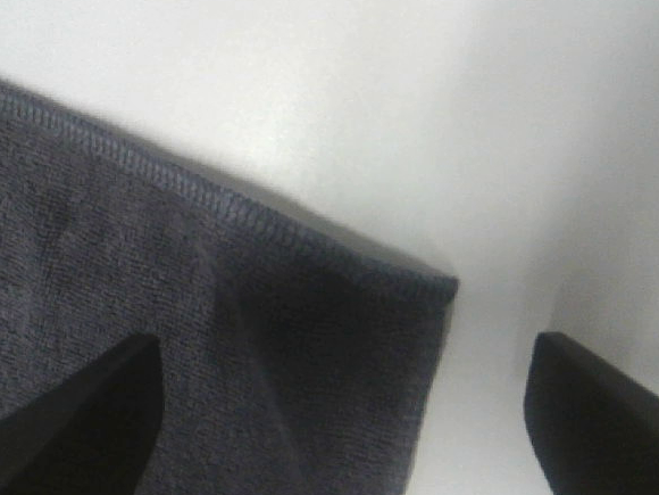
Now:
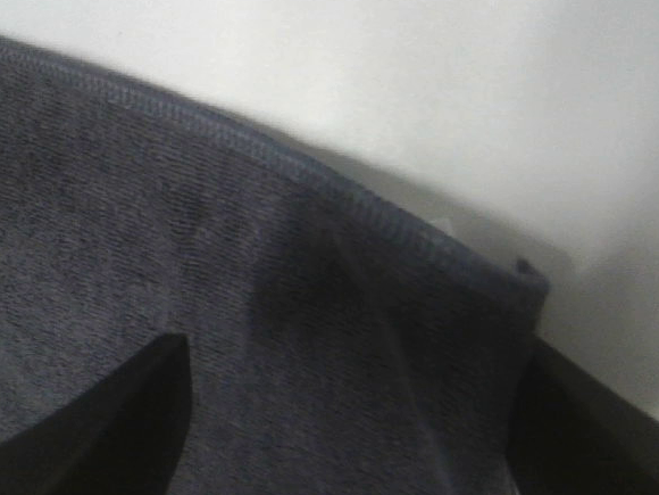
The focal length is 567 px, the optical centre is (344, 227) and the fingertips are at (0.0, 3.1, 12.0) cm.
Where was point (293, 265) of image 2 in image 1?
[155, 269]
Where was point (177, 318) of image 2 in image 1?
[38, 321]
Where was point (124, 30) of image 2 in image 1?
out of view
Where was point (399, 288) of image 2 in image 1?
[262, 282]
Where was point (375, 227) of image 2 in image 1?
[243, 226]
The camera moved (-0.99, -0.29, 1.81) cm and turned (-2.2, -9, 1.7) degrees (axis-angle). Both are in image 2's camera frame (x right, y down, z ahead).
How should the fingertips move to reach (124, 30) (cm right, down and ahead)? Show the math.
In image 1: out of view, so can't triangulate
Depth ~ 12.9 cm
Right of the camera = (x - centre x) * depth / focal length = (124 - 344) * 12.9 / 567 = -5.0 cm
Down from the camera = (y - centre y) * depth / focal length = (30 - 227) * 12.9 / 567 = -4.5 cm
Offset = (right, down, depth) - fingertips = (-5.0, -4.5, 12.9) - (0.0, 3.1, 12.0) = (-5.0, -7.6, 0.9) cm
Would closing now pinch that exact spot? no
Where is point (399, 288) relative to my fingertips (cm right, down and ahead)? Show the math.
In image 1: (262, 282)
Lens distortion: small
Corrected for the turn = (262, 282) rotated by (2.2, 9, -1.7) degrees = (353, 261)
Shift in x = 353 - 399 = -46 px
Pixels from centre = 353 - 344 = 9 px
Depth = (focal length * move right - pixels from centre * move ahead) / shift = (567 * (-0.99) - 9 * 1.81) / (-46) = (-561.33 - 16.29) / (-46) = -577.62 / (-46) = 12.6 cm
Right of the camera = (x - centre x) * depth / focal length = (399 - 344) * 12.6 / 567 = 1.2 cm
Down from the camera = (y - centre y) * depth / focal length = (288 - 227) * 12.6 / 567 = 1.4 cm
Offset = (right, down, depth) - fingertips = (1.2, 1.4, 12.6) - (0.0, 3.1, 12.0) = (1.2, -1.7, 0.6) cm
Would closing now pinch that exact spot? maybe
